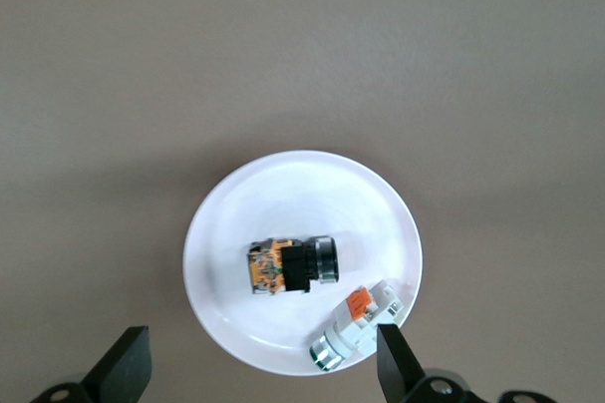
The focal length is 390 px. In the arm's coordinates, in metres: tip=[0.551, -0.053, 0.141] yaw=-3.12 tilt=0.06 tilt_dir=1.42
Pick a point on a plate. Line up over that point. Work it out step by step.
Plate: pixel (267, 201)
Where the gripper would land: (274, 232)
Offset right in the picture ≈ -0.005 m
Offset up in the picture ≈ 0.026 m
Picture right, in the arm's axes = (cos(yaw), sin(yaw)) = (cos(-3.12), sin(-3.12)) = (-1.000, -0.022)
Picture up, in the arm's axes = (-sin(yaw), cos(yaw)) = (0.022, -1.000)
Move = offset right * picture right + offset up * picture up = -0.005 * (-1.000, -0.022) + 0.026 * (0.022, -1.000) = (0.006, -0.026) m
Target = tip + move = (0.551, -0.053) + (0.006, -0.026) = (0.557, -0.079) m
Distance to move = sqrt(0.006^2 + (-0.026)^2) = 0.027 m
Lined up to begin with (within 0.02 m)? 0.027 >= 0.02, so no
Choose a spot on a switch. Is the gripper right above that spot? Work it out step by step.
Switch: pixel (291, 264)
Where the gripper would land: (274, 232)
Offset right in the picture ≈ 0.013 m
Offset up in the picture ≈ -0.018 m
Picture right, in the arm's axes = (cos(yaw), sin(yaw)) = (cos(-3.12), sin(-3.12)) = (-1.000, -0.022)
Picture up, in the arm's axes = (-sin(yaw), cos(yaw)) = (0.022, -1.000)
Move = offset right * picture right + offset up * picture up = 0.013 * (-1.000, -0.022) + (-0.018) * (0.022, -1.000) = (-0.013, 0.018) m
Target = tip + move = (0.551, -0.053) + (-0.013, 0.018) = (0.538, -0.035) m
Distance to move = sqrt((-0.013)^2 + 0.018^2) = 0.022 m
Lined up (within 0.02 m)? 0.022 >= 0.02, so no
